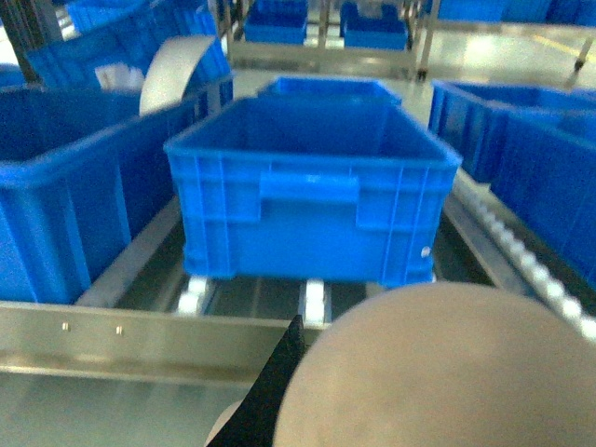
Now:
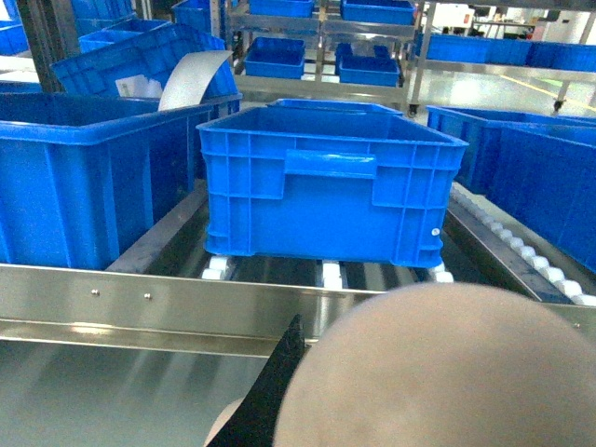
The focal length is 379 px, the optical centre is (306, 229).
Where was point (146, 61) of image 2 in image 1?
[125, 48]
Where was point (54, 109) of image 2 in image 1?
[31, 104]
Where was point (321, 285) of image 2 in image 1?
[302, 309]
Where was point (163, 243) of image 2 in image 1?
[139, 265]
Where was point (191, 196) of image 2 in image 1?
[172, 204]
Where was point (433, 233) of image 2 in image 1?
[422, 253]
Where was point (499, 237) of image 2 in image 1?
[498, 244]
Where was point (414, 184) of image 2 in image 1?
[402, 205]
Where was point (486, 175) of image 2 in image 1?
[491, 164]
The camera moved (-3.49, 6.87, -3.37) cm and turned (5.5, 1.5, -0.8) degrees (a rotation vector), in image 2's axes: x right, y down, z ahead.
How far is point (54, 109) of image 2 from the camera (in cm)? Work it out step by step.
Match in image 1: (31, 104)
Lens distortion: small
Without the rotation = (31, 104) rotated by (-5.5, -1.5, 0.8) degrees = (25, 137)
Parallax in x = 25 - 54 = -29 px
Pixels from centre = 25 - 306 = -281 px
Depth = (focal length · move right - pixels from centre · move ahead) / parallax = (379 · (-3.49) - (-281) · (-3.37)) / (-29) = (-1322.71 - 946.97) / (-29) = -2269.68 / (-29) = 78.3 cm
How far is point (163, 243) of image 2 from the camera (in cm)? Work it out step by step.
Match in image 1: (139, 265)
Lens distortion: small
Without the rotation = (139, 265) rotated by (-5.5, -1.5, 0.8) degrees = (124, 300)
Parallax in y = 300 - 243 = 57 px
Pixels from centre = 300 - 229 = 71 px
Depth = (focal length · move down - pixels from centre · move ahead) / parallax = (379 · 6.87 - 71 · (-3.37)) / 57 = (2603.73 - (-239.27)) / 57 = 2843 / 57 = 49.9 cm
